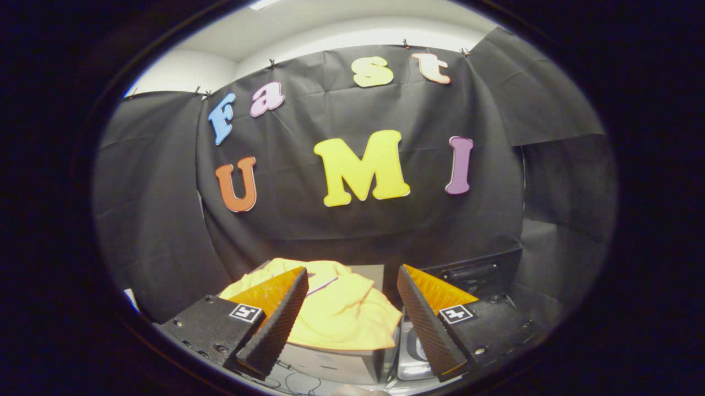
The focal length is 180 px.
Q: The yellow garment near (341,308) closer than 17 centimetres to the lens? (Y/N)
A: N.
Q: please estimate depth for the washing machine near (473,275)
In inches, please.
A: 14.1 inches.
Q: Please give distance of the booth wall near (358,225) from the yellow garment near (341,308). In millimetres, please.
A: 529 millimetres.
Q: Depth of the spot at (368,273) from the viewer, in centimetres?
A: 41.8 centimetres.
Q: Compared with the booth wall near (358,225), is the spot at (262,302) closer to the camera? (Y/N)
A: Y.
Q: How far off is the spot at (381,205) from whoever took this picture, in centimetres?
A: 75.0 centimetres.
